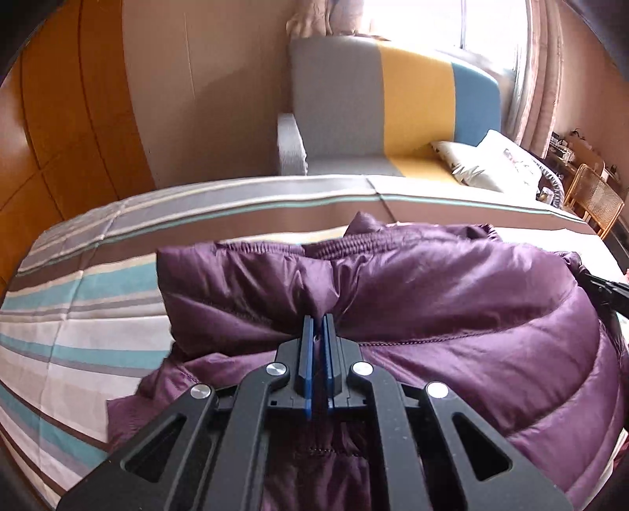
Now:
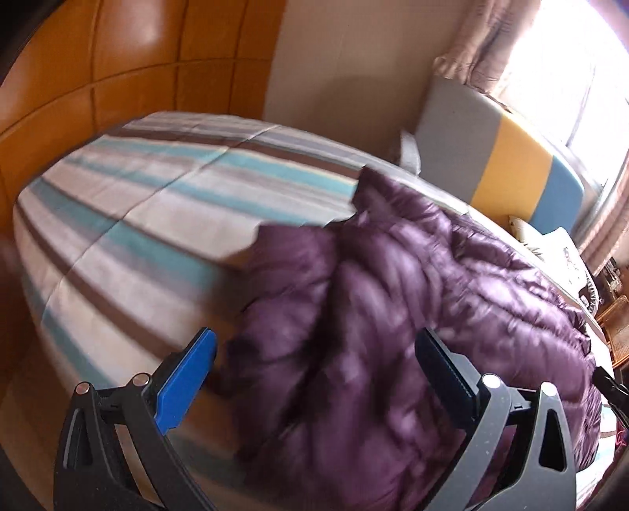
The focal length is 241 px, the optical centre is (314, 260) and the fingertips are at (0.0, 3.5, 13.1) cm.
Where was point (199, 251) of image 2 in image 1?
[93, 432]
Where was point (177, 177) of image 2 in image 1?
[54, 340]
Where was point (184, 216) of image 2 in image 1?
[72, 393]
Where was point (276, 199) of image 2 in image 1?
[126, 331]
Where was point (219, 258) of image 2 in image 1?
[104, 439]
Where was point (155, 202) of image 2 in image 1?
[50, 382]
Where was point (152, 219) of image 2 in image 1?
[55, 405]
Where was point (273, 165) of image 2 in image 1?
[118, 274]
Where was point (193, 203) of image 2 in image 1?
[71, 373]
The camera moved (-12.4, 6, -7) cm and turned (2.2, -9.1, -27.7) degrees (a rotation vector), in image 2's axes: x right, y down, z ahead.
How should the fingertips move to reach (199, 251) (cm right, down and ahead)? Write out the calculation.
In image 1: (93, 432)
Lens distortion: too large to triangulate
Depth ≈ 19.0 cm
Right of the camera ≈ -9.9 cm
Down from the camera ≈ -0.8 cm
From the fingertips = (right, down, depth) - fingertips = (-9.9, -0.8, 19.0) - (0.0, 3.5, 13.1) = (-9.9, -4.3, 5.9) cm
If I closed now, would that point be between the fingertips? no
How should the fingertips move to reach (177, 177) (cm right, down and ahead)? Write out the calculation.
In image 1: (54, 340)
Lens distortion: too large to triangulate
Depth ≈ 26.6 cm
Right of the camera ≈ -18.0 cm
Down from the camera ≈ -10.9 cm
From the fingertips = (right, down, depth) - fingertips = (-18.0, -10.9, 26.6) - (0.0, 3.5, 13.1) = (-18.0, -14.4, 13.5) cm
If I closed now, would that point be between the fingertips? no
